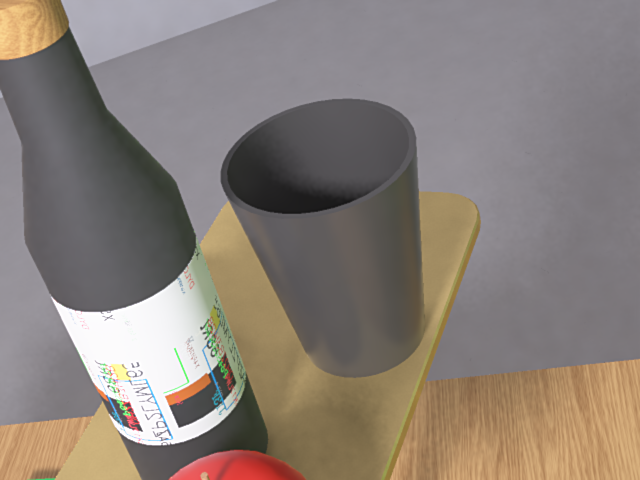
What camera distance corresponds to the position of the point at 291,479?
0.409m

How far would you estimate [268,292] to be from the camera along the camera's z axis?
57.9 cm

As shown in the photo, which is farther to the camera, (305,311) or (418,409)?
(418,409)

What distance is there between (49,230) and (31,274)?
199.2 cm

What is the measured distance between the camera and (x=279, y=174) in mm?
516

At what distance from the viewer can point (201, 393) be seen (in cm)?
44.7

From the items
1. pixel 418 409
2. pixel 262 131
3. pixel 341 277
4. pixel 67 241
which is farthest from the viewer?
pixel 418 409

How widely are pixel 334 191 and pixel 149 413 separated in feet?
0.476

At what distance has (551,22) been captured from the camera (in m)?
2.649

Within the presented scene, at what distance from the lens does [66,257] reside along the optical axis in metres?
0.397

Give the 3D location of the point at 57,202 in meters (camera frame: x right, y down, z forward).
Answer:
(-0.091, -0.013, 0.390)

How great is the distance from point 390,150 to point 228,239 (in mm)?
150

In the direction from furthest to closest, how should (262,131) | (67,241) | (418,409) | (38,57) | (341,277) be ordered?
(418,409) → (262,131) → (341,277) → (67,241) → (38,57)

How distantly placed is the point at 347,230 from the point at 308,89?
7.314ft

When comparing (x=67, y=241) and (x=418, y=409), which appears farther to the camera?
(x=418, y=409)

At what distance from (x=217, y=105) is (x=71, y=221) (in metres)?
2.320

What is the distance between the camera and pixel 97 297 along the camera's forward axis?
0.407 meters

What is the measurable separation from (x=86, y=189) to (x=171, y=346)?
7.4cm

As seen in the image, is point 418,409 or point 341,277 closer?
point 341,277

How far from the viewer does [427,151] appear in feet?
7.734

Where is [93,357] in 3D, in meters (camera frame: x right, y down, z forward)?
(-0.087, 0.045, 0.433)

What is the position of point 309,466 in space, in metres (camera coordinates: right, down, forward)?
(-0.005, 0.098, 0.485)

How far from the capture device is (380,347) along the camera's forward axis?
1.659 feet
